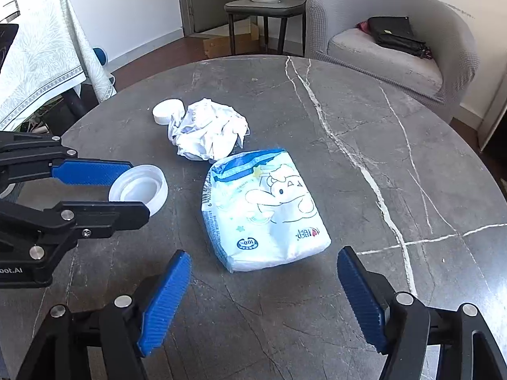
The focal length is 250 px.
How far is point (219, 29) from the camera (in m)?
2.111
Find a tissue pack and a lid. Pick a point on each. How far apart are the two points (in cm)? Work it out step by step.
Tissue pack: pixel (264, 212), depth ≈ 13.5 cm
Lid: pixel (140, 192), depth ≈ 14.9 cm
Difference across the image ≈ 8.3 cm
Depth difference = 14.9 − 13.5 = 1.4 cm
Straight-line distance = √(difference across the image² + depth difference²) = √(8.3² + 1.4²) = 8.4 cm
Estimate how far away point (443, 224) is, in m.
0.143
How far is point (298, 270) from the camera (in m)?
0.129
